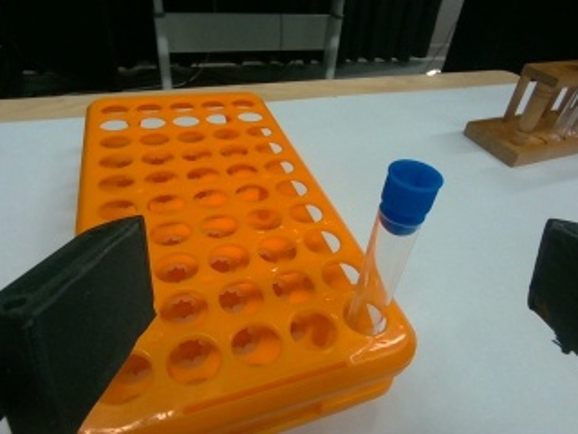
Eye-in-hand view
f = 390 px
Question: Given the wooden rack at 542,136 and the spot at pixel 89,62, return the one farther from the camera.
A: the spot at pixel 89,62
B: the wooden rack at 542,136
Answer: A

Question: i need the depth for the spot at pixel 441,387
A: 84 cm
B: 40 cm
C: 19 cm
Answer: C

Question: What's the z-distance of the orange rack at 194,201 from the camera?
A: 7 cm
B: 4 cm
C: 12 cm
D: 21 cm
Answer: D

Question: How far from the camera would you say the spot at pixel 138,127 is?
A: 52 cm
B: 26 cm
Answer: B

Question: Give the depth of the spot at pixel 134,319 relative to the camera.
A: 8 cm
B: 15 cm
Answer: A

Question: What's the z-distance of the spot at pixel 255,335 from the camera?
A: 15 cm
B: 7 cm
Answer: A

